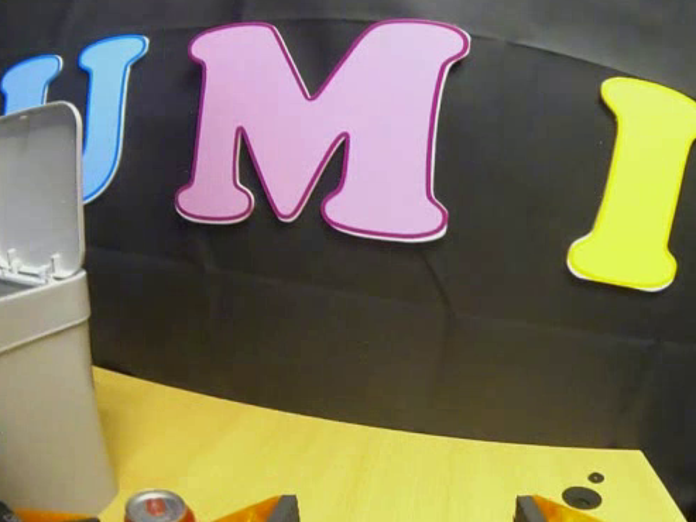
The distance between the lens and point (278, 261) is fifty-four centimetres.
Point (626, 423) is at a depth of fifty-one centimetres.
The distance between the lens and point (548, 278) is forty-eight centimetres.
The z-distance from the camera to point (493, 457) is fifty-three centimetres.
The estimated depth of point (276, 505) from the camera is thirteen centimetres.
The straight-line distance between point (353, 258) and point (276, 505) is forty-one centimetres.
